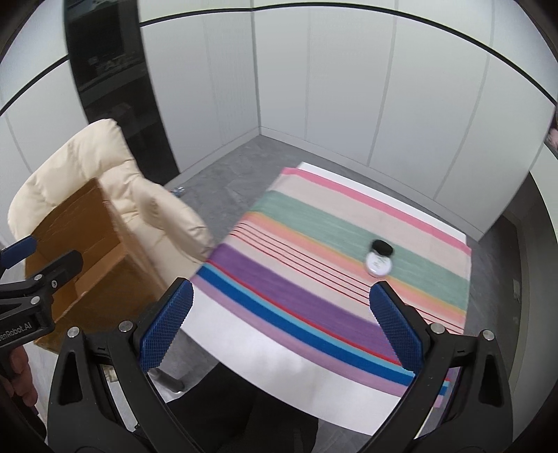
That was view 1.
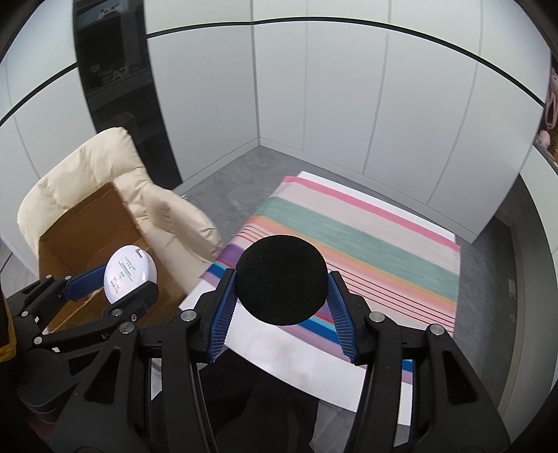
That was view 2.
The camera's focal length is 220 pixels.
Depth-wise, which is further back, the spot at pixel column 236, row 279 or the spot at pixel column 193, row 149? The spot at pixel column 193, row 149.
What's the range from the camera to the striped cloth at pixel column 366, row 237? 51.1 cm.
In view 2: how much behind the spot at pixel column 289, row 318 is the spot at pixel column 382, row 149 101.7 cm.
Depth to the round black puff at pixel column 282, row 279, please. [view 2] 11.3 cm.
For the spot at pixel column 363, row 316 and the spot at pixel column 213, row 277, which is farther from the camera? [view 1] The spot at pixel column 213, row 277.
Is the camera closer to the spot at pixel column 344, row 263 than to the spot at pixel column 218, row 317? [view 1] No.
